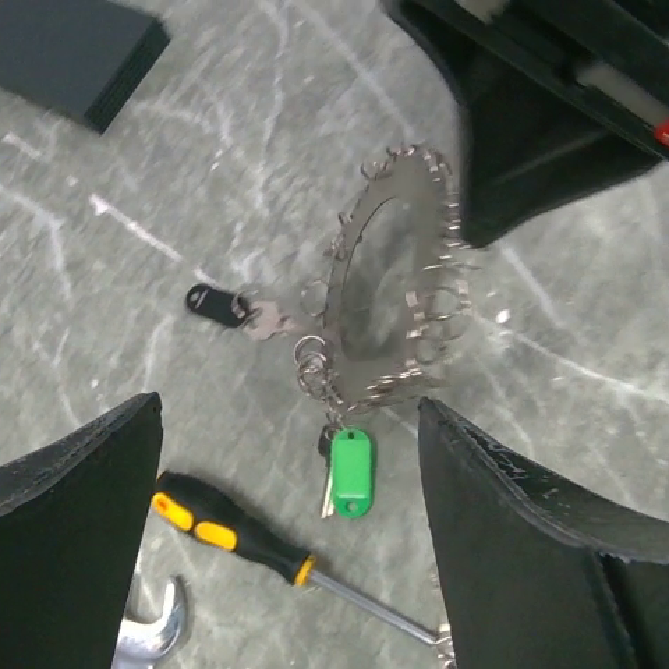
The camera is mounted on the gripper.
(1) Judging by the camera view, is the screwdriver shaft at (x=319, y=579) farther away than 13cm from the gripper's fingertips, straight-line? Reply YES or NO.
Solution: YES.
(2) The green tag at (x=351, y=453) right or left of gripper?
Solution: Right.
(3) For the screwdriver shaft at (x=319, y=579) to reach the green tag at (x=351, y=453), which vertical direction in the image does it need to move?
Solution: Up.
